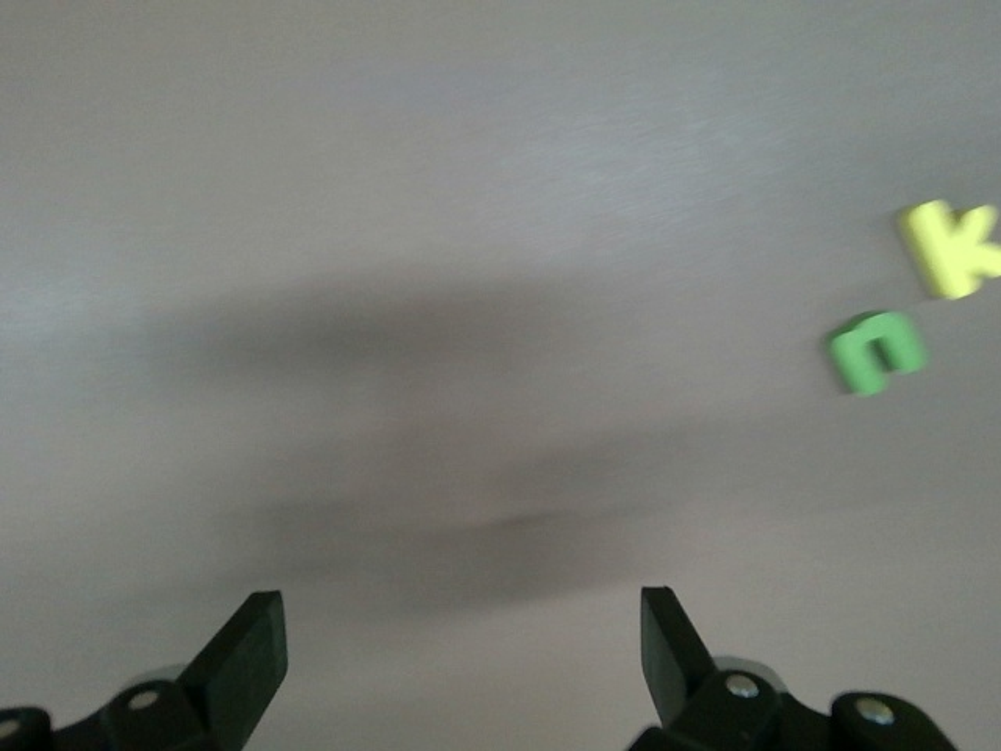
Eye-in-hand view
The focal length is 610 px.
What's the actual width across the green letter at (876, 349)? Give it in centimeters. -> 2.8 centimetres, roughly.
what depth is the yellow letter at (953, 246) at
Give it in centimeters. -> Close to 19.6 centimetres.
